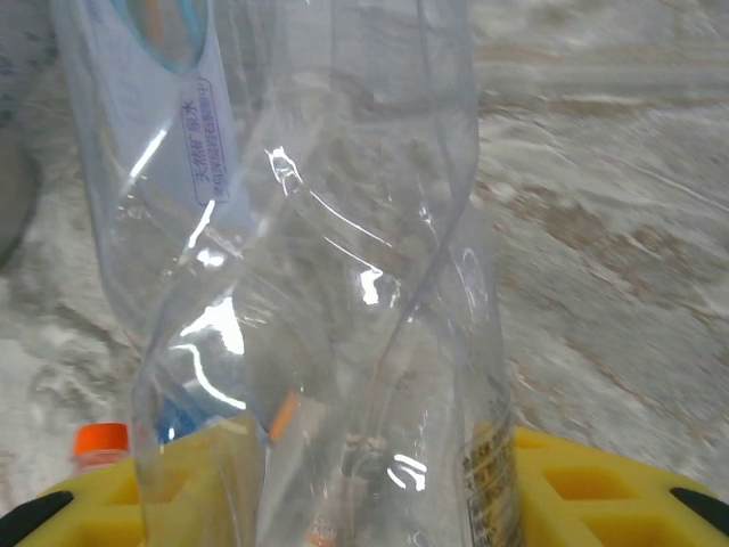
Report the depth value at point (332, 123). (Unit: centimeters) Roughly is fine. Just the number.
37

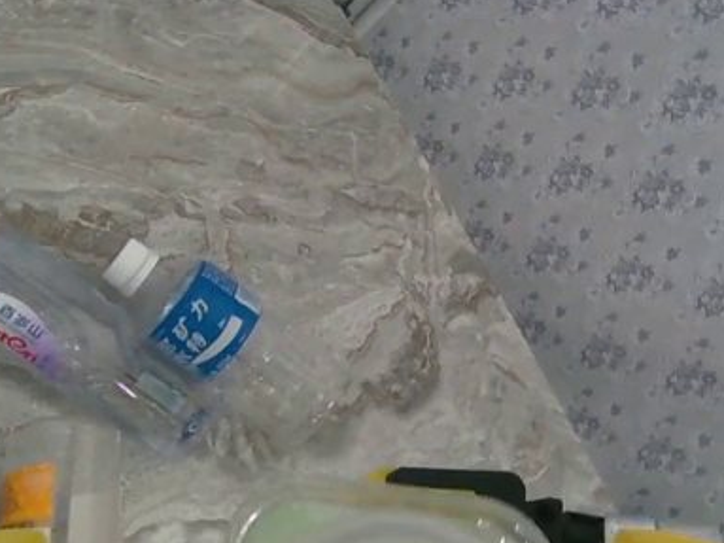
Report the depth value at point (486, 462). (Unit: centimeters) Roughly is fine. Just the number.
63

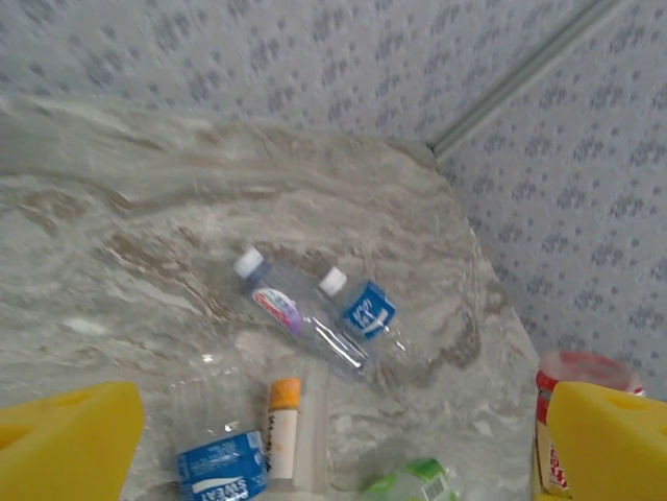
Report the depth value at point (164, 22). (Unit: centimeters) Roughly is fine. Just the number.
43

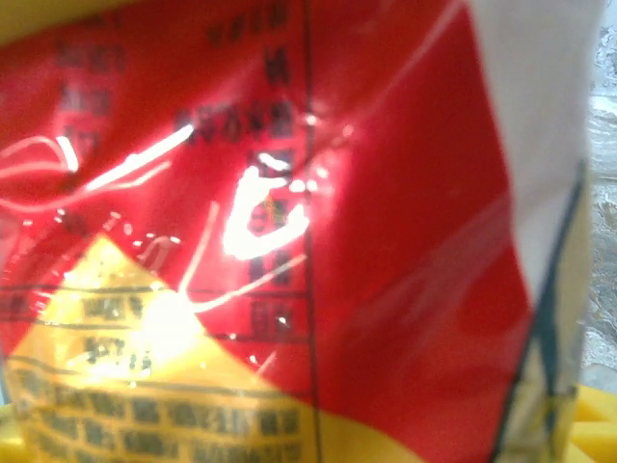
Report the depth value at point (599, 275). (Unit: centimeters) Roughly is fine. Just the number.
30

